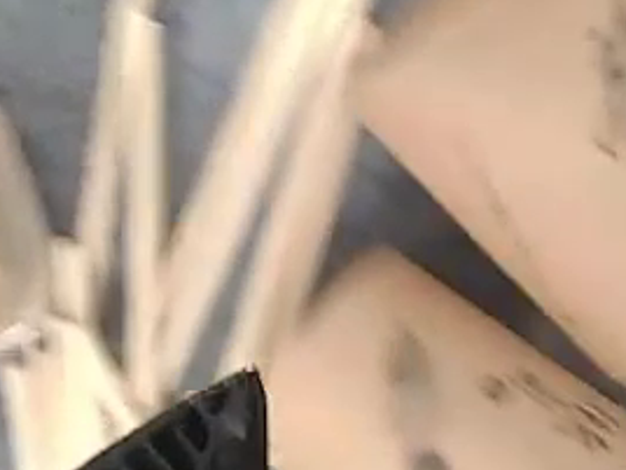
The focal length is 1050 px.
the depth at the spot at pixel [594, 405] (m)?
The spot at pixel [594, 405] sits 0.219 m from the camera.

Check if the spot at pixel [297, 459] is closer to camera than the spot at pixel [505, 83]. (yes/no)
no

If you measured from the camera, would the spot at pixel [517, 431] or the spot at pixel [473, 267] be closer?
From the camera's viewpoint, the closer of the spot at pixel [517, 431] and the spot at pixel [473, 267] is the spot at pixel [517, 431].

